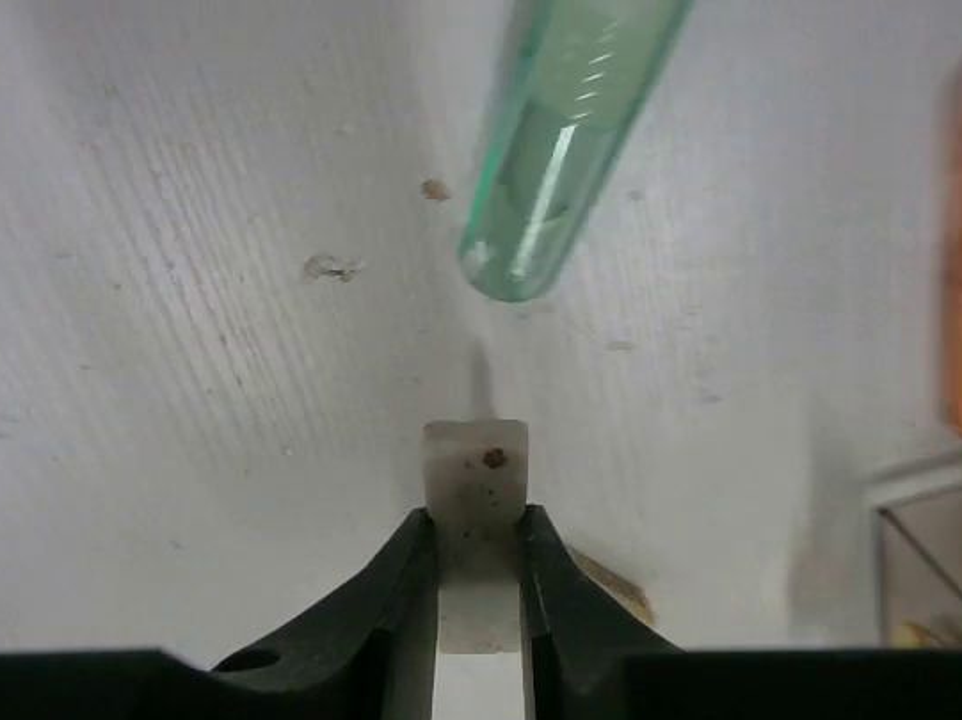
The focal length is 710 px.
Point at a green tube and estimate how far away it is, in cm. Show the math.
Position in the image: (593, 54)
Edge pixels: (504, 106), (613, 159)
Size in the image = √((613 − 504)² + (159 − 106)²) = 121 px
Physical size ≈ 2.2 cm
Depth = focal length × physical size ÷ size in the image = 710 × 2.2 ÷ 121 = 12.9 cm
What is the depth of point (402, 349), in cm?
15.6
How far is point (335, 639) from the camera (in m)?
0.080
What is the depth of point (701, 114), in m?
0.136
